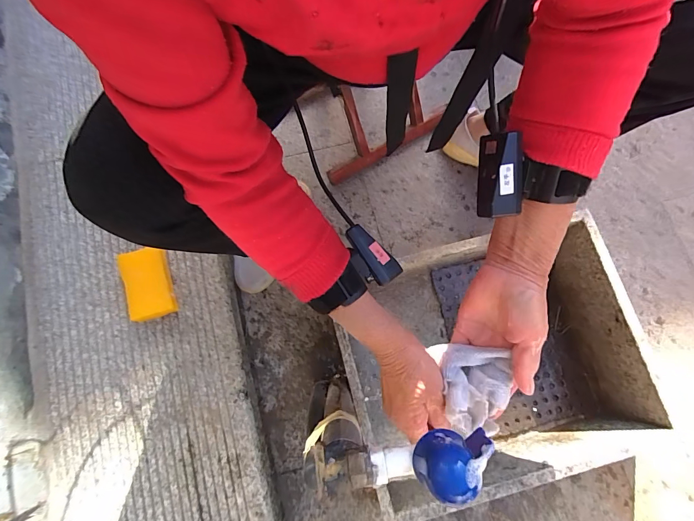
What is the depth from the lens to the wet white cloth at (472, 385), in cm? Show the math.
Opposite edges: (465, 344), (465, 437)
Physical size across the line of sight ≈ 9.1 cm
Apparent size = 437 − 344 = 93 px
Focal length ≈ 360 px
Depth = focal length × physical size / apparent size = 360 × 9.1 / 93 = 35.2 cm
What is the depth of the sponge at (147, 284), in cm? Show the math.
Opposite edges: (139, 248), (156, 318)
Physical size across the line of sight ≈ 11.7 cm
Apparent size = √((156 − 139)² + (318 − 248)²) = 72 px
Depth = focal length × physical size / apparent size = 360 × 11.7 / 72 = 58.5 cm
